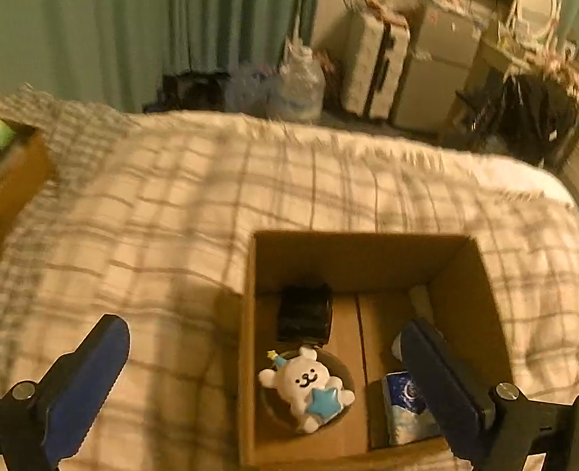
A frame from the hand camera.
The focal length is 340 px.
In terms of distance from the camera, by what margin does the checked blanket near (166, 221) exceed the blue star near (325, 404) (cm)? Roughly is fine.
12 cm
Give me the depth of the point at (374, 270). Use cm. Roughly is fine.
33 cm
What's the depth of the open cardboard box near (367, 251) in this frame (cm)? Roughly is fine.
31 cm
Does the point at (457, 21) sit beyond the 100 cm mark from the camera?
yes
Compute the depth of the point at (47, 193) in camera coordinates. Use cm. Roughly is fine.
39 cm
